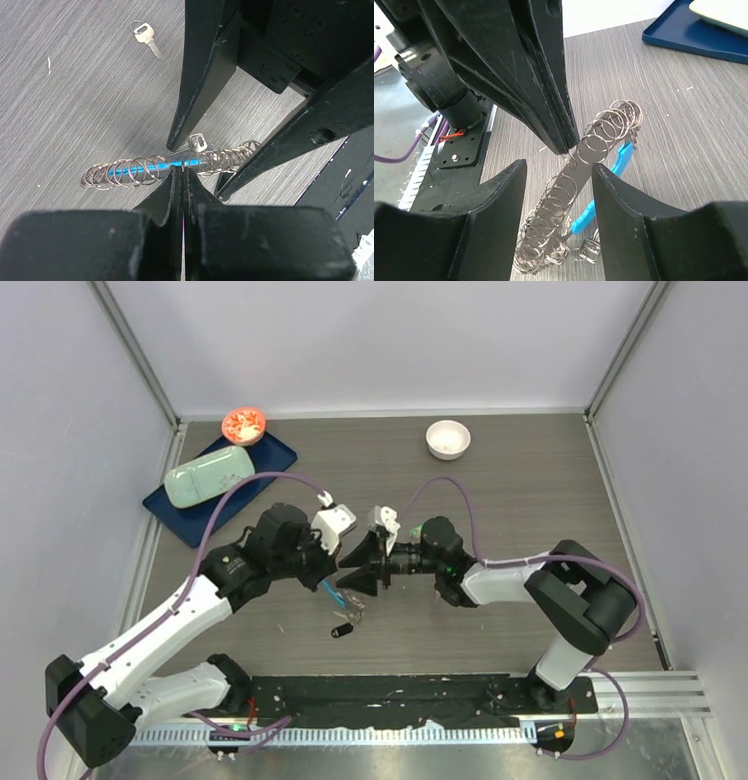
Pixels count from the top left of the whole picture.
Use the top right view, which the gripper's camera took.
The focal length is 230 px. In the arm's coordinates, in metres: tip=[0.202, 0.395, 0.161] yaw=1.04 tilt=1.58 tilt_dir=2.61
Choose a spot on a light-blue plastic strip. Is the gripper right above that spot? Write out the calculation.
Light-blue plastic strip: at (584, 218)
Where the gripper would land: (557, 167)
Gap right in the picture ≈ 0.005 m
Gap up in the picture ≈ 0.007 m, ignoring height (the point only appears below the landing spot because of the viewpoint)
Picture right, in the arm's axes = (cos(yaw), sin(yaw)) = (cos(1.04), sin(1.04)) = (0.506, 0.862)
Picture up, in the arm's axes = (-sin(yaw), cos(yaw)) = (-0.862, 0.506)
Move = gap right · picture right + gap up · picture up = 0.005 · (0.506, 0.862) + 0.007 · (-0.862, 0.506) = (-0.004, 0.008) m
Goal = tip + move = (0.202, 0.395) + (-0.004, 0.008) = (0.198, 0.403) m
Length of the move = √((-0.004)² + 0.008²) = 0.009 m
Lined up (within 0.02 m)? 0.009 < 0.02, so yes
